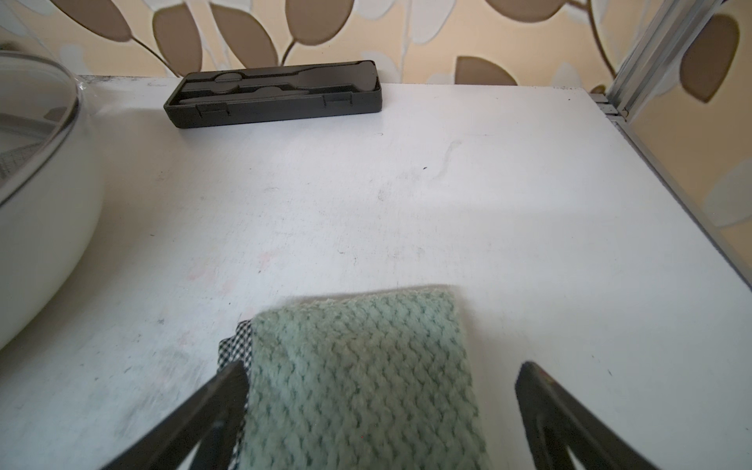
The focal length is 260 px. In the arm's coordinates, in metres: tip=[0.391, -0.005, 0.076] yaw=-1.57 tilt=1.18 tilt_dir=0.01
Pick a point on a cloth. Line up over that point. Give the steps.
Cloth: pixel (357, 357)
Going straight down, the gripper lands at: (379, 408)
Offset right in the image: about -0.012 m
Offset up in the image: about 0.021 m
Image right, in the arm's axes = (cos(yaw), sin(yaw)) = (cos(-1.57), sin(-1.57)) = (0.001, -1.000)
Image up, in the arm's axes = (-sin(yaw), cos(yaw)) = (1.000, 0.001)
Move = offset right * image right + offset up * image up = -0.012 * (0.001, -1.000) + 0.021 * (1.000, 0.001) = (0.021, 0.012) m
Goal = tip + move = (0.391, -0.005) + (0.021, 0.012) = (0.412, 0.007) m
Distance to move = sqrt(0.021^2 + 0.012^2) = 0.024 m
Already lined up (within 0.02 m)? 0.024 >= 0.02, so no
